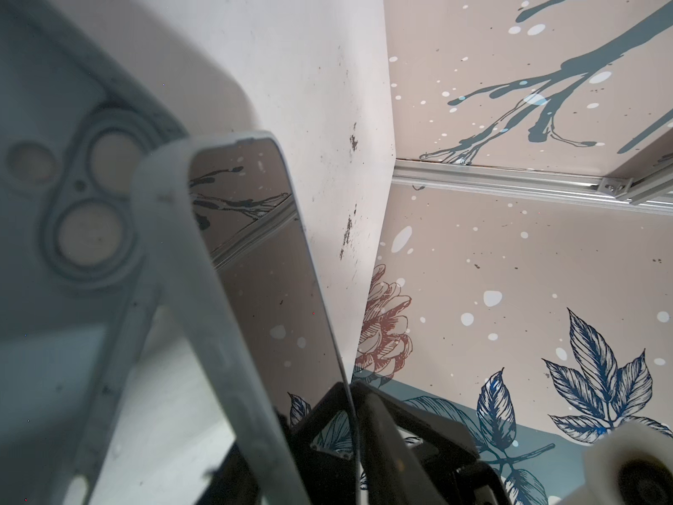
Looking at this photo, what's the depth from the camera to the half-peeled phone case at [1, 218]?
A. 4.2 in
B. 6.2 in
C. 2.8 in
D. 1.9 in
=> D. 1.9 in
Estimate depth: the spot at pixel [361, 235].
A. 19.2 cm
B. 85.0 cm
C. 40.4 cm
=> C. 40.4 cm
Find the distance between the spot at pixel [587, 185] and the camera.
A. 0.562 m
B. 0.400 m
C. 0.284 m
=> A. 0.562 m
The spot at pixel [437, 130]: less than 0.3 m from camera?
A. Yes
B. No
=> B. No
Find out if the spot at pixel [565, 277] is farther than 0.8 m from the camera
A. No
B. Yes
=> A. No
